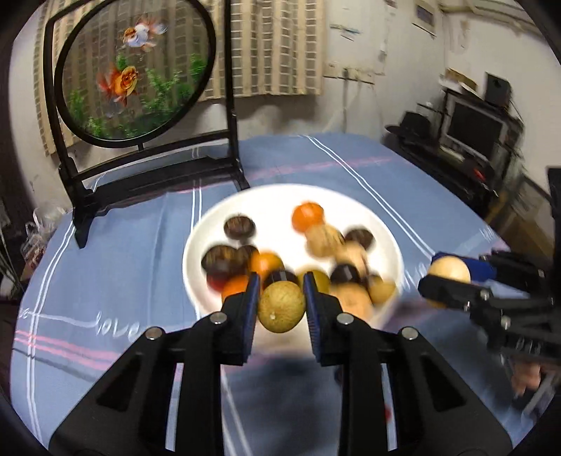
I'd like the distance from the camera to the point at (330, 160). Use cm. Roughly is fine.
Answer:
45
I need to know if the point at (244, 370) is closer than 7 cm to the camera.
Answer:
no
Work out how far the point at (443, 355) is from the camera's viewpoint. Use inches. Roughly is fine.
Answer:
6
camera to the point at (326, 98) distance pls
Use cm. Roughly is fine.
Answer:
97
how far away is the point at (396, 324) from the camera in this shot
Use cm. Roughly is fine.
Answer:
19
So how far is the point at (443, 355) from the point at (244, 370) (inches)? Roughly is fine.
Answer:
8
